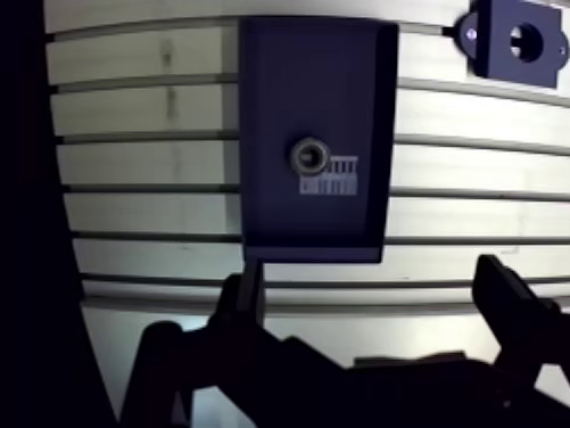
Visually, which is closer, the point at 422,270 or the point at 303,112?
the point at 303,112

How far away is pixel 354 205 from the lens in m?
0.392

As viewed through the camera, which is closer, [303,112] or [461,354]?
[303,112]

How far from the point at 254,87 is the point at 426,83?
0.150 metres

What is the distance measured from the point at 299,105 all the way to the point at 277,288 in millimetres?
185

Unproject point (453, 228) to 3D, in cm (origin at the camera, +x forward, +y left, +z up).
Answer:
(40.6, -16.5, -1.4)

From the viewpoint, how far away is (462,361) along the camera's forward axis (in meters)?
0.104

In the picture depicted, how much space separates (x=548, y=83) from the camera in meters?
0.324

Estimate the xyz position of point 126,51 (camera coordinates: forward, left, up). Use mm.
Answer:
(348, 140, 143)

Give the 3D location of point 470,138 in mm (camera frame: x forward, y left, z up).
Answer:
(374, -171, 70)

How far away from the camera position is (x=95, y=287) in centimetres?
44.1

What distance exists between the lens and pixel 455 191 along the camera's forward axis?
0.397 meters

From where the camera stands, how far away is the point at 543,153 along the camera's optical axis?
378 mm

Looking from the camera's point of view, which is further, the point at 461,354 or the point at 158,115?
the point at 461,354

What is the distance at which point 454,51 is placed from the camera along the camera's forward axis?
343 mm

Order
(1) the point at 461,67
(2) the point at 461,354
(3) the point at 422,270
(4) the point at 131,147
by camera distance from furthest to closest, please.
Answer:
(2) the point at 461,354 > (3) the point at 422,270 > (4) the point at 131,147 > (1) the point at 461,67

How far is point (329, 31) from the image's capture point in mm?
337

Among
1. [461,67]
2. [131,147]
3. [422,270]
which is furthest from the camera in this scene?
[422,270]

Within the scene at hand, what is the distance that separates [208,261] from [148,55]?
0.669 feet

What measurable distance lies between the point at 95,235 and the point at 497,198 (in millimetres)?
410

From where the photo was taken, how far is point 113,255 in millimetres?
425

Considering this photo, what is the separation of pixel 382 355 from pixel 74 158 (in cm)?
38.2

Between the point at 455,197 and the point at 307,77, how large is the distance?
0.590ft
